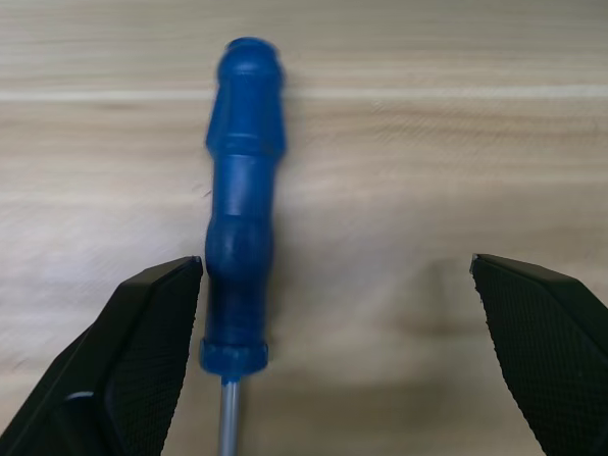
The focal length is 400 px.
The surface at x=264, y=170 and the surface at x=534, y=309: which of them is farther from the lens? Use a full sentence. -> Of the pair the surface at x=264, y=170 and the surface at x=534, y=309, the one farther out is the surface at x=264, y=170.
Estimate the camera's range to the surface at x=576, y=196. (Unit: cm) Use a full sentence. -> Relative to the camera, the surface at x=576, y=196 sits at a depth of 12.1 centimeters.
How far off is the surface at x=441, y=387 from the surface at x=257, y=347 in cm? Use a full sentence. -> The surface at x=257, y=347 and the surface at x=441, y=387 are 5.2 centimeters apart.
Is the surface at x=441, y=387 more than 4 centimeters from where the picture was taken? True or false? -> True
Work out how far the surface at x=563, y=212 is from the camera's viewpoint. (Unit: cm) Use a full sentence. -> Along the camera's viewing axis, the surface at x=563, y=212 is 12.0 centimeters out.
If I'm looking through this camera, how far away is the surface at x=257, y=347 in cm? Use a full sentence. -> The range from the camera to the surface at x=257, y=347 is 9.9 centimeters.
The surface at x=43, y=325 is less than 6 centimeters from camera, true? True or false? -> False
